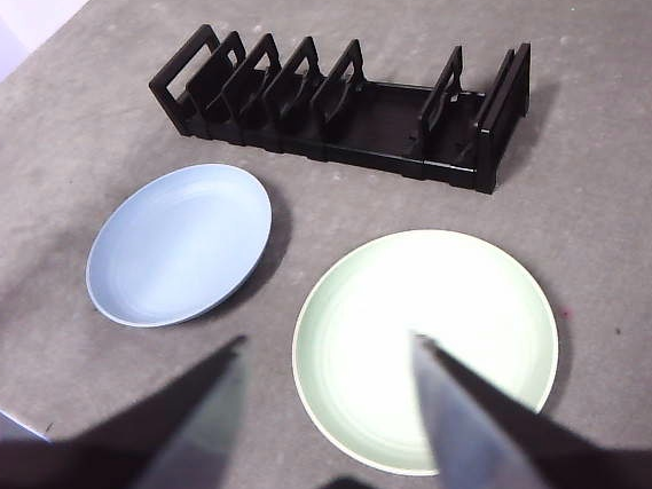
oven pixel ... Not found.
